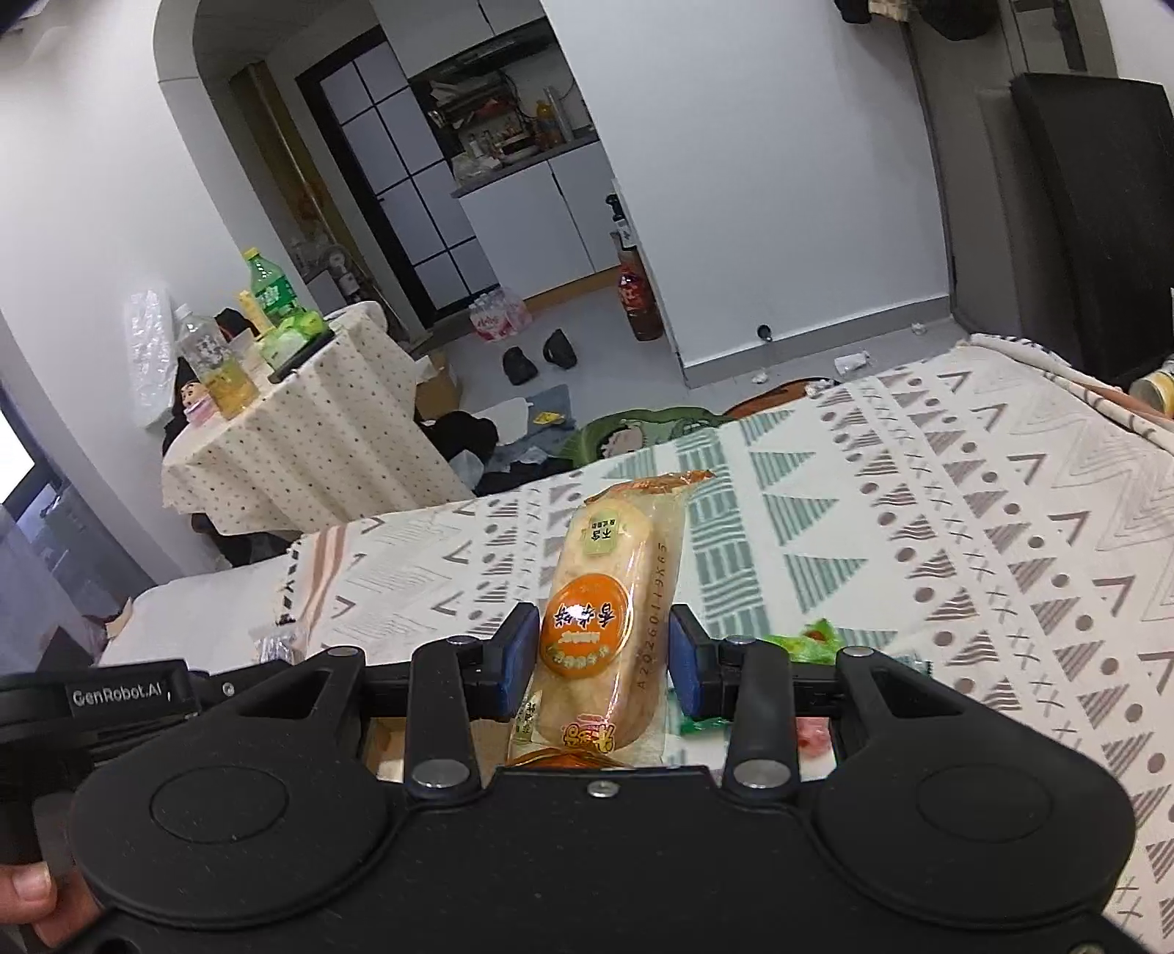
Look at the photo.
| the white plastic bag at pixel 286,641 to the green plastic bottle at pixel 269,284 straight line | 27.9 inches |
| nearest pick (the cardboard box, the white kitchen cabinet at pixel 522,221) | the cardboard box |
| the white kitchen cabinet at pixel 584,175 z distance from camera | 91.5 inches |
